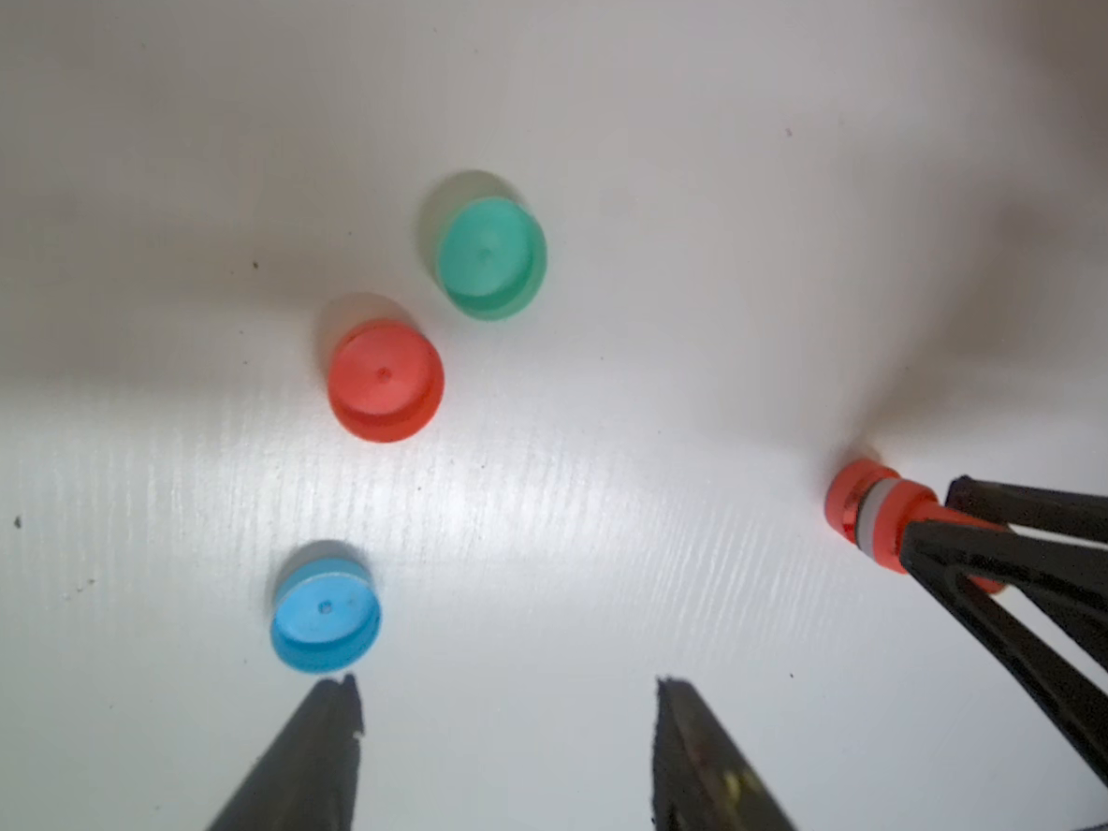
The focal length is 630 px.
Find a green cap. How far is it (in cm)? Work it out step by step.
Position in the image: (492, 245)
Endpoints: (451, 299), (533, 218)
Span in pixels = √((533 − 451)² + (299 − 218)²) = 115 px
Actual span ≈ 2.7 cm
Depth = focal length × actual span / span in pixels = 630 × 2.7 / 115 = 14.8 cm
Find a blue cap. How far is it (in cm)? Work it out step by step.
Position in the image: (330, 615)
Endpoints: (274, 616), (380, 616)
Span in pixels = 380 − 274 = 106 px
Actual span ≈ 2.6 cm
Depth = focal length × actual span / span in pixels = 630 × 2.6 / 106 = 15.5 cm
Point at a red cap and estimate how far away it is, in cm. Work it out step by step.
Position in the image: (386, 373)
Endpoints: (386, 319), (386, 442)
Span in pixels = 442 − 319 = 123 px
Actual span ≈ 2.7 cm
Depth = focal length × actual span / span in pixels = 630 × 2.7 / 123 = 13.8 cm
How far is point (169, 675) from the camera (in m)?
0.151
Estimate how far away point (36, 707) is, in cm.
14.3
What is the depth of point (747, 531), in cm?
20.2
